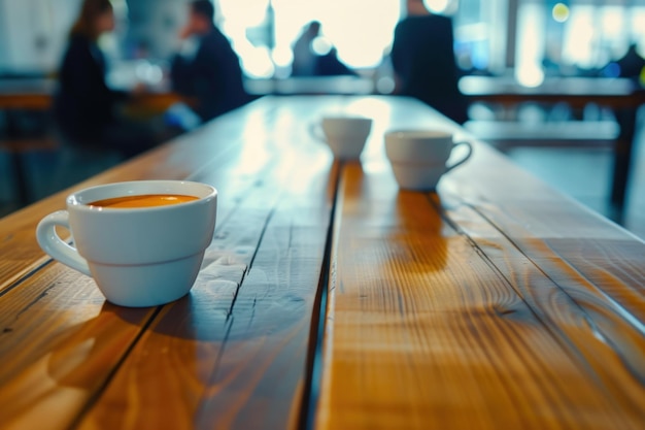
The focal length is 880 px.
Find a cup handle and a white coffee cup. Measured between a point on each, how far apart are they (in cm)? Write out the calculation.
Cup handle: pixel (58, 243), depth ~ 59.7 cm
White coffee cup: pixel (135, 240), depth ~ 55.4 cm
Offset across the image ~ 6.2 cm
Depth offset = 59.7 - 55.4 = 4.3 cm
Total distance = sqrt(offset across the image**2 + depth offset**2) = sqrt(6.2**2 + 4.3**2) = 7.5 cm
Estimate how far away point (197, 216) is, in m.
0.567
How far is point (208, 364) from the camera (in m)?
0.510
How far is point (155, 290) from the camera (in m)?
0.570
